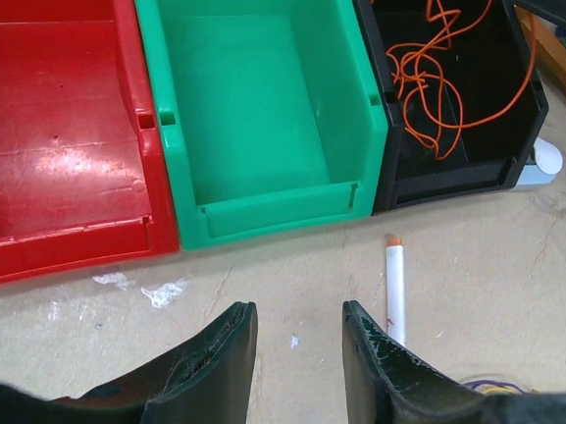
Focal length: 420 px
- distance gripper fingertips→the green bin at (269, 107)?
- The green bin at (269, 107) sits 19.7 centimetres from the gripper's fingertips.
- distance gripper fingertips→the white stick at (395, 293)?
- The white stick at (395, 293) sits 16.2 centimetres from the gripper's fingertips.
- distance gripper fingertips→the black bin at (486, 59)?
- The black bin at (486, 59) sits 25.6 centimetres from the gripper's fingertips.
